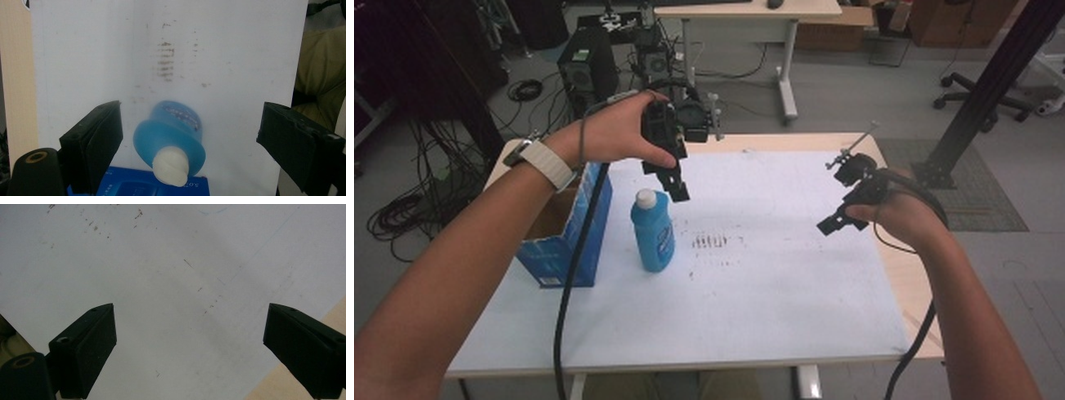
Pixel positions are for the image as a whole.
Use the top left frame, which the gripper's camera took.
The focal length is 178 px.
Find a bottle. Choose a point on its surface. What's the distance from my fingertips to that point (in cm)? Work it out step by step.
Where the fingertips would meet: at (187, 109), depth ≈ 11.4 cm
Bottle: at (173, 137), depth ≈ 18.2 cm
Ahead = object depth − fingertip depth = 18.2 − 11.4 = 6.8 cm
Right of the fingertips ≈ -0.9 cm
Down from the fingertips ≈ 3.2 cm
Straight-line distance = √(ahead² + right² + down²) = √(6.8² + (-0.9)² + 3.2²) = 7.6 cm
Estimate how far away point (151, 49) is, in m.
0.332
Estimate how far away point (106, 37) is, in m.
0.336
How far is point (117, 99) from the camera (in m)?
0.351
